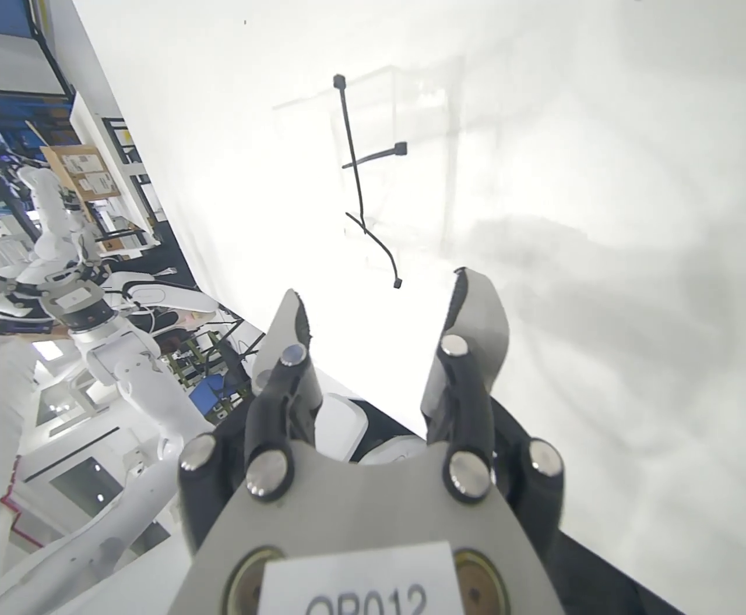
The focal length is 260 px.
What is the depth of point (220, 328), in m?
3.074
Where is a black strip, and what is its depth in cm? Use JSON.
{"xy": [99, 438], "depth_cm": 426.5}
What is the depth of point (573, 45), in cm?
9.6
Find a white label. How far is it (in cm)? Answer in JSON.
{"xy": [400, 579], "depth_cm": 4.3}
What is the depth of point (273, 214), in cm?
28.5
